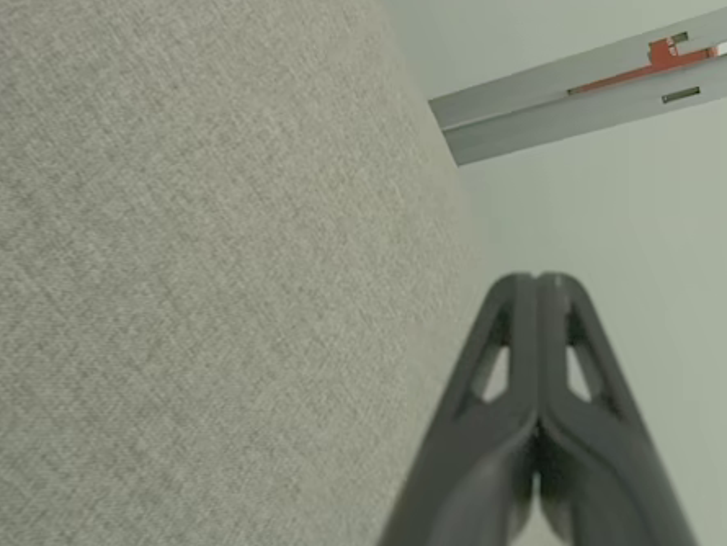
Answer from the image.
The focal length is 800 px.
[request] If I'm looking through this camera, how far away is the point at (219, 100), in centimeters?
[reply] 25.9 cm
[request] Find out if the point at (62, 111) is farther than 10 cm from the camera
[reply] yes
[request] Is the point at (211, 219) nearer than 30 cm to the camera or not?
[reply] yes
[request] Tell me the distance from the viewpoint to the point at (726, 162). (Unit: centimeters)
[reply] 71.4 cm
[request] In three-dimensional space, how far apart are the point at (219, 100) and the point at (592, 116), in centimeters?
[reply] 54.7 cm
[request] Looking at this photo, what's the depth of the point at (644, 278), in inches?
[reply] 31.9 in
